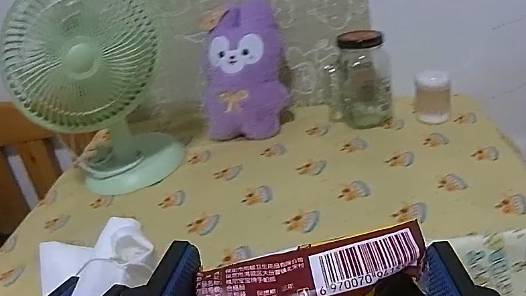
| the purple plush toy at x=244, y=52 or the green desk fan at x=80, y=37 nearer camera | the green desk fan |
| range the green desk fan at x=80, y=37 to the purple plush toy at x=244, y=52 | 26.4 cm |
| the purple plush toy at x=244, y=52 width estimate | 12.0 cm |
